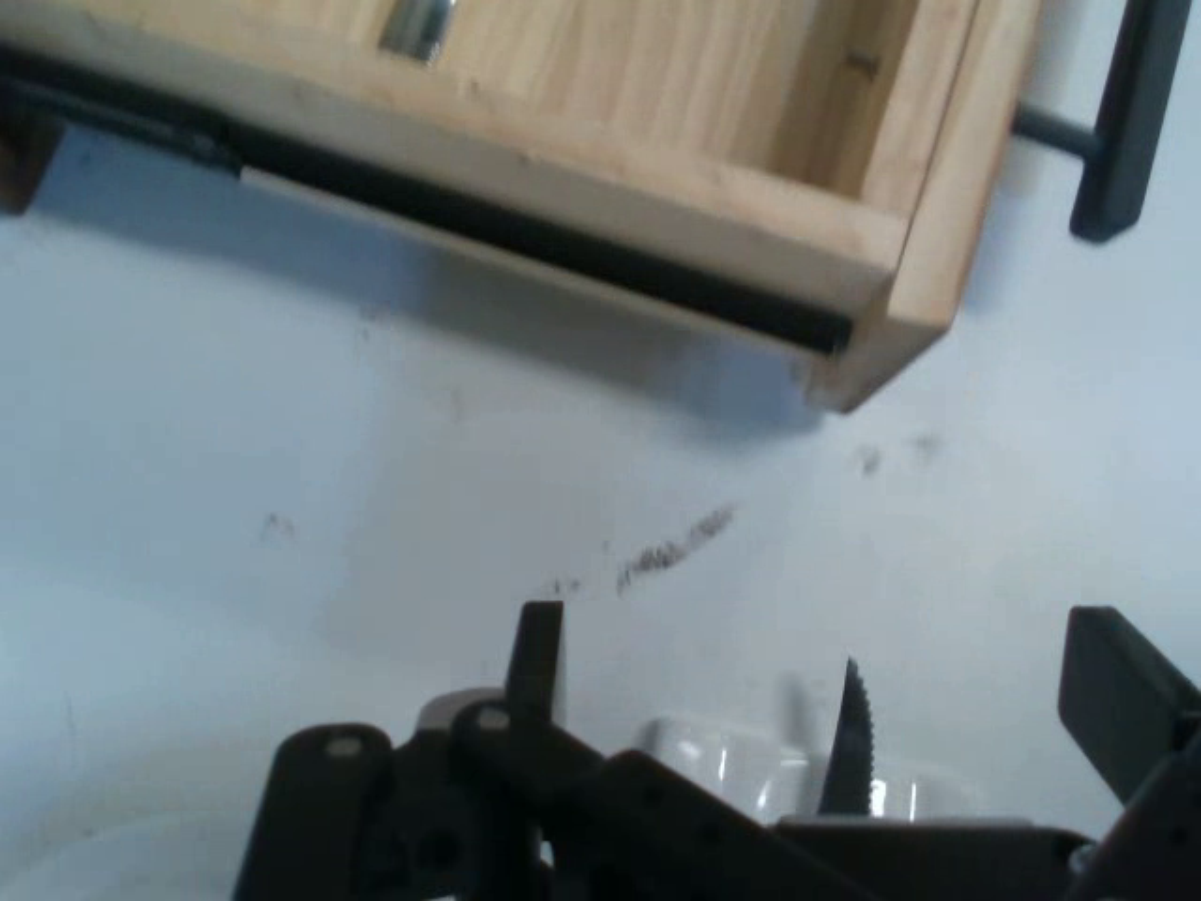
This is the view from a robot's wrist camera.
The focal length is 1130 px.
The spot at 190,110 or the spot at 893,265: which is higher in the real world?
the spot at 893,265
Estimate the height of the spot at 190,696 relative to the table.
0.000 metres
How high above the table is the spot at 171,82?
0.095 metres
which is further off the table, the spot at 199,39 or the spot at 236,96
the spot at 199,39
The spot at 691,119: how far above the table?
0.028 metres
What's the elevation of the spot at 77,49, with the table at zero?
0.097 metres
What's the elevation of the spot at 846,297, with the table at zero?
0.092 metres
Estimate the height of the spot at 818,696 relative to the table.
0.000 metres
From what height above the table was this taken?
0.377 metres
